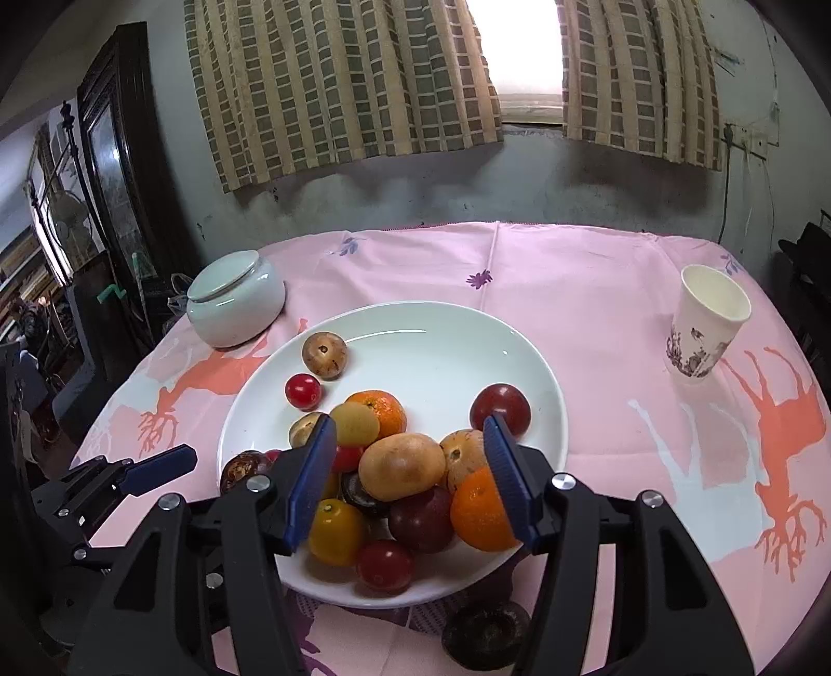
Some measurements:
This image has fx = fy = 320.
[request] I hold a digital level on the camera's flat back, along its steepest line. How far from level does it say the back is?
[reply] Roughly 47 deg
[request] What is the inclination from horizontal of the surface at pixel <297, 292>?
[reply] Roughly 0 deg
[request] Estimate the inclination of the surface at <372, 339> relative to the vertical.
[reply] Roughly 64 deg
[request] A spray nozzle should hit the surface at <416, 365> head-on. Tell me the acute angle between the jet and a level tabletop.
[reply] Roughly 85 deg
